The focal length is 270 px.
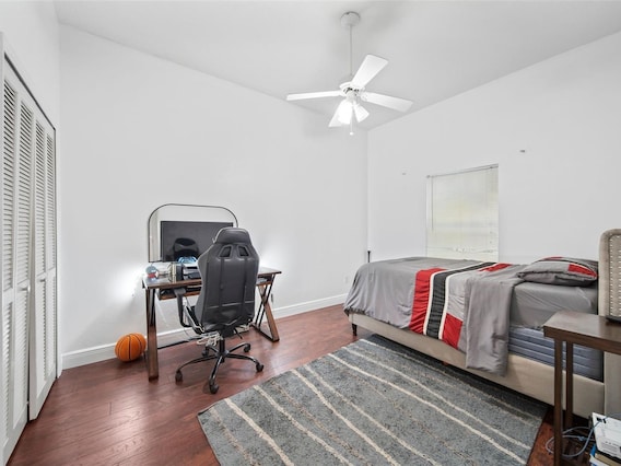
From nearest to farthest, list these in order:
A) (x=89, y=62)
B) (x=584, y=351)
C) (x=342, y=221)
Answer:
(x=584, y=351) < (x=89, y=62) < (x=342, y=221)

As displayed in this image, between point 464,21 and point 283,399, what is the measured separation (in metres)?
3.46

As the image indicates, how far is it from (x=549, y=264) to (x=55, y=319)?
387cm

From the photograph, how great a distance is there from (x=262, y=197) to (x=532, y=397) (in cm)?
329

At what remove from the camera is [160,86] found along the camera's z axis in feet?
9.87

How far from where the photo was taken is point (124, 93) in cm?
282

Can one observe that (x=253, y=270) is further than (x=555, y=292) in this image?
Yes

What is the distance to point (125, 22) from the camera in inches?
98.7

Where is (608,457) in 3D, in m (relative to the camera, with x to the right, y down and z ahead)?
(1.40, 1.05, 1.21)

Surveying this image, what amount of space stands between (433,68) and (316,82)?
4.54ft

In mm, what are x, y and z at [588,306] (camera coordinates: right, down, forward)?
(1690, 448, 1573)

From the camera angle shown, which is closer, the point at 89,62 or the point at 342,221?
the point at 89,62

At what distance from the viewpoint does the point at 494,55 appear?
111 inches

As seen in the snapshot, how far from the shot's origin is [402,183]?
4424 millimetres

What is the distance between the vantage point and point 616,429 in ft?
4.09

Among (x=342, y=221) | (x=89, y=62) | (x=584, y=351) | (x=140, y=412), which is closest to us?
(x=584, y=351)

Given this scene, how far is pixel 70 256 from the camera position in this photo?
8.47ft

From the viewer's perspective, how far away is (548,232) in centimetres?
288

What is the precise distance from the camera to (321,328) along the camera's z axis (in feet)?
11.1

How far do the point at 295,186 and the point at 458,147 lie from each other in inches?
92.4

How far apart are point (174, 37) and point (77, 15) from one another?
0.73 metres

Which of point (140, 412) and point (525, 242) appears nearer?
point (140, 412)

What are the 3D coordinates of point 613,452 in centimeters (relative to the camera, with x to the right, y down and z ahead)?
(140, 101, 119)
